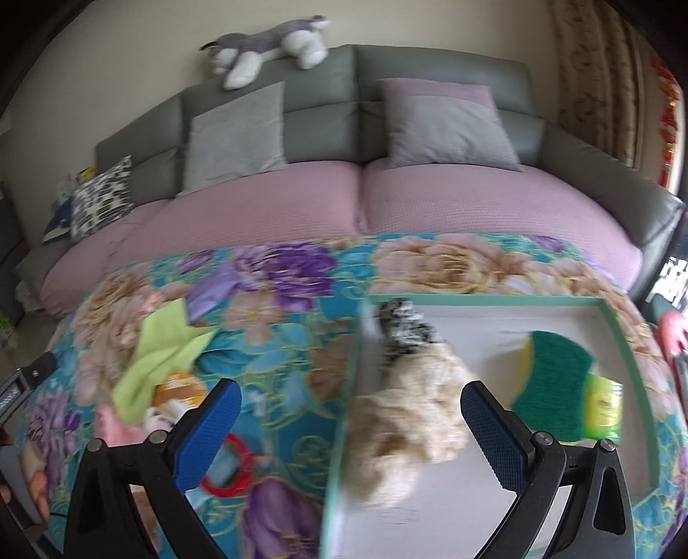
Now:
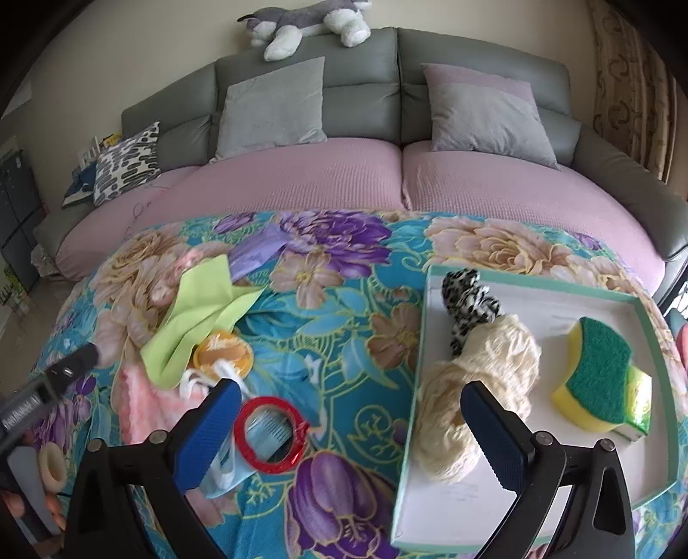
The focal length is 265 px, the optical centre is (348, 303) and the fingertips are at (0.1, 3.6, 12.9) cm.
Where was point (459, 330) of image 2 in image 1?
[385, 362]
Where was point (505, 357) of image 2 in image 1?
[426, 389]
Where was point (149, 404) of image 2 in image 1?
[122, 438]
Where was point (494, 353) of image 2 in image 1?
[414, 386]
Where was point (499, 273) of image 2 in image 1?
[439, 295]
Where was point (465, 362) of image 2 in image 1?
[383, 397]
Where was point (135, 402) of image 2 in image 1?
[111, 437]
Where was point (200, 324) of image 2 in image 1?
[160, 365]
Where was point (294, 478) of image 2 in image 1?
[248, 501]
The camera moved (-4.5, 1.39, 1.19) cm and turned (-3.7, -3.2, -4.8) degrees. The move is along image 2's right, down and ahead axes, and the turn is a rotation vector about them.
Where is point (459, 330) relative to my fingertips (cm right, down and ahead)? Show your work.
Match in image 1: (385, 362)
Lens distortion: too large to triangulate
Depth by eye ≈ 18.3 cm
Right of the camera ≈ 8.1 cm
Down from the camera ≈ 2.0 cm
From the fingertips = (right, down, depth) − fingertips = (8.1, 2.0, 18.3) − (0.1, 3.6, 12.9) = (8.0, -1.6, 5.4) cm
Would closing now pinch that exact spot? no
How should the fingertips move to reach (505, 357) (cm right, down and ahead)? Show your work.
Match in image 1: (426, 389)
Lens distortion: too large to triangulate
Depth by eye ≈ 14.3 cm
Right of the camera ≈ 9.9 cm
Down from the camera ≈ 3.4 cm
From the fingertips = (right, down, depth) − fingertips = (9.9, 3.4, 14.3) − (0.1, 3.6, 12.9) = (9.8, -0.2, 1.4) cm
Would closing now pinch that exact spot? no
